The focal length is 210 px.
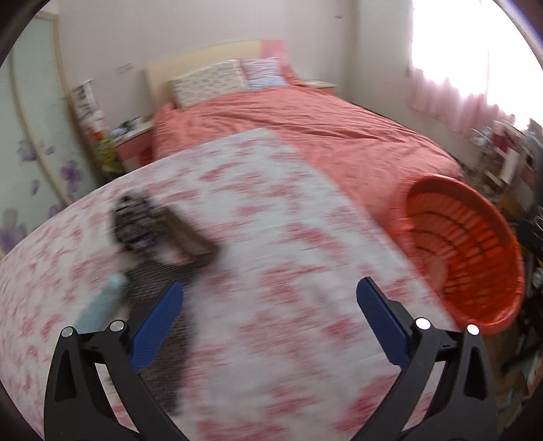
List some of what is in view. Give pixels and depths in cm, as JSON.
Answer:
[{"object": "nightstand", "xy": [132, 136], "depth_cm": 143.9}]

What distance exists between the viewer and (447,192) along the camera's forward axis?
28.0 cm

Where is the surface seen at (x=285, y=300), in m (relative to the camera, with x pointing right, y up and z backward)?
(0.013, -0.067, -0.168)

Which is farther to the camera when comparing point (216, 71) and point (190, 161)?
point (216, 71)

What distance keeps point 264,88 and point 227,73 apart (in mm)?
395

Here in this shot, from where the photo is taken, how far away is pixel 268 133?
1.305ft

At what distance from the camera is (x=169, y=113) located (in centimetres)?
142.5

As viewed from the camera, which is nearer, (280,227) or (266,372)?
(266,372)

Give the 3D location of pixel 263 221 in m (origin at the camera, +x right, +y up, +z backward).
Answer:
(-0.008, 0.001, -0.233)

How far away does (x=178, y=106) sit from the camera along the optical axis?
1545mm

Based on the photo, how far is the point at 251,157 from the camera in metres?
0.332

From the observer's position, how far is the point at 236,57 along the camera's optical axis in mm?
1613

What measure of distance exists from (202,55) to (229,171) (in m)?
2.015

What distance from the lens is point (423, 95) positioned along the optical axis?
1.539m

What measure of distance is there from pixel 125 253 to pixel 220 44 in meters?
2.226

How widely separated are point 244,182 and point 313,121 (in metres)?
1.014

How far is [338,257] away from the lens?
0.192 meters

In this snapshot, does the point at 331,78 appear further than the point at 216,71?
Yes
